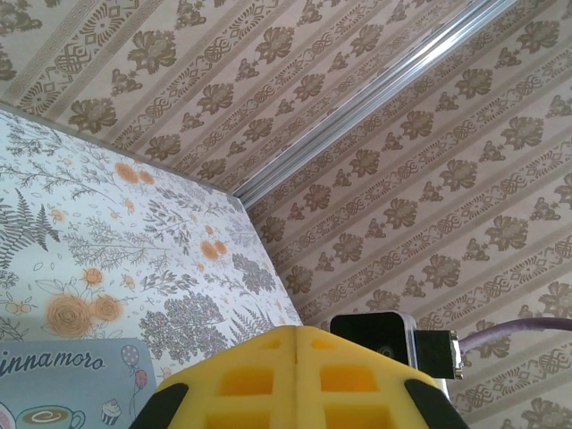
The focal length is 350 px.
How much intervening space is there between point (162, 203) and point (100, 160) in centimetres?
11.2

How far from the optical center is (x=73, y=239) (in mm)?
384

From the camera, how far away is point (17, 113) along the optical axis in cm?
42.9

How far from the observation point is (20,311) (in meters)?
0.296

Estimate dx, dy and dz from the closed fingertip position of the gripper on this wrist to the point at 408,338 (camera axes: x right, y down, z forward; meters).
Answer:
(0.058, 0.027, 0.080)

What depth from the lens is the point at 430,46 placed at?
2.437 feet

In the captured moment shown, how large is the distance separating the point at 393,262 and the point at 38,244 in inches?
23.51

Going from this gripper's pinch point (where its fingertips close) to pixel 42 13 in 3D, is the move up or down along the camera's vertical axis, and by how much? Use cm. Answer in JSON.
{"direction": "up", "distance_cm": 26.0}

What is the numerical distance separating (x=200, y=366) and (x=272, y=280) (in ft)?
2.193

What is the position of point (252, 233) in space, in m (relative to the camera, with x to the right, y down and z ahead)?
(-0.083, 0.042, 0.791)

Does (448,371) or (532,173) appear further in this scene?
(532,173)

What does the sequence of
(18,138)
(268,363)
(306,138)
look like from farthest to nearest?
(306,138) → (18,138) → (268,363)

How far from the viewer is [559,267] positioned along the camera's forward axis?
1.936 feet

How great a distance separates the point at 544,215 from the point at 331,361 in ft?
2.301

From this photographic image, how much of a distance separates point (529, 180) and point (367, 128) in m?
0.336

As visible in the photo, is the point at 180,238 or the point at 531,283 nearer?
the point at 180,238

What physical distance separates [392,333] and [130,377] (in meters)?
0.199

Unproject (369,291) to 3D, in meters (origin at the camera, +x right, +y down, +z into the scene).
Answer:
(0.167, 0.160, 0.724)

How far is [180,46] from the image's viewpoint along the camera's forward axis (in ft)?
1.624

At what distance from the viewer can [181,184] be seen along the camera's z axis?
66.2 centimetres

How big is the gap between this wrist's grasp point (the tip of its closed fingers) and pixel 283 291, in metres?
0.661

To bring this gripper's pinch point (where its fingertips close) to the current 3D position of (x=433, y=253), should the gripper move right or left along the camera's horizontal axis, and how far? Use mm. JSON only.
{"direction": "right", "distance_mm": 281}

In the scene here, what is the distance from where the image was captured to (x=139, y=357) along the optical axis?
27.4cm

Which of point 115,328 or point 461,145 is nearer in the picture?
point 115,328

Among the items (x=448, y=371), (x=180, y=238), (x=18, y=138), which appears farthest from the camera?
(x=180, y=238)

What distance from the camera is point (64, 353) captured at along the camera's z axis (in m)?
0.230

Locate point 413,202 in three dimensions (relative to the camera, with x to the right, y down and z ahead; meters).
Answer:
(0.257, -0.026, 0.718)
